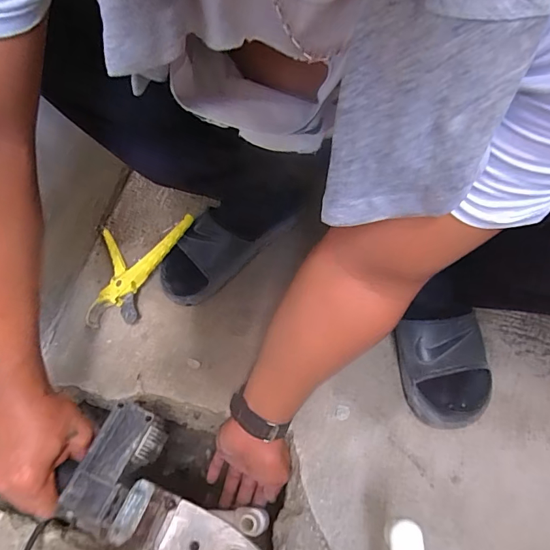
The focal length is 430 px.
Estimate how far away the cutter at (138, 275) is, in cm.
62.2
